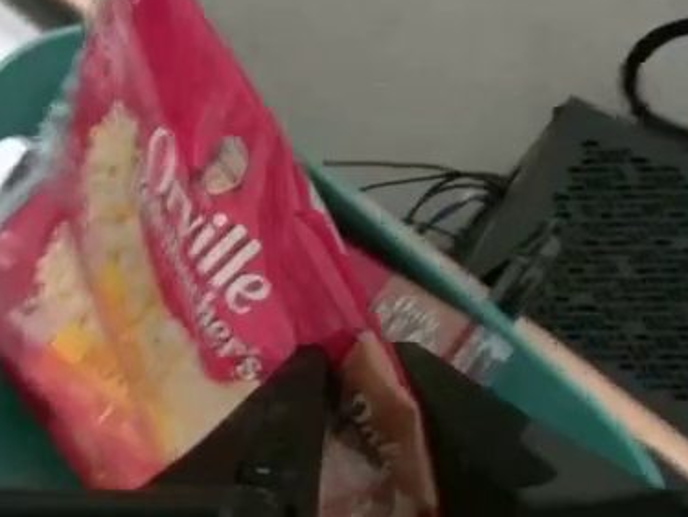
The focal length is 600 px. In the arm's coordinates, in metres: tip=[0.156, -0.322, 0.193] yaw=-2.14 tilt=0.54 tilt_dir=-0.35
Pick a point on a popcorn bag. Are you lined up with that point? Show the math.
Popcorn bag: at (361, 413)
Where the gripper would land: (352, 367)
Error right in the image ~ 0.001 m
Error up in the image ~ -0.008 m
Image right, in the arm's axes = (cos(yaw), sin(yaw)) = (cos(-2.14), sin(-2.14)) = (-0.539, -0.842)
Image up, in the arm's axes = (-sin(yaw), cos(yaw)) = (0.842, -0.539)
Move = error right * image right + error up * image up = 0.001 * (-0.539, -0.842) + (-0.008) * (0.842, -0.539) = (-0.007, 0.003) m
Target = tip + move = (0.156, -0.322) + (-0.007, 0.003) = (0.149, -0.319) m
Length of the move = sqrt((-0.007)**2 + 0.003**2) = 0.008 m
Lined up (within 0.02 m)? 0.008 < 0.02, so yes
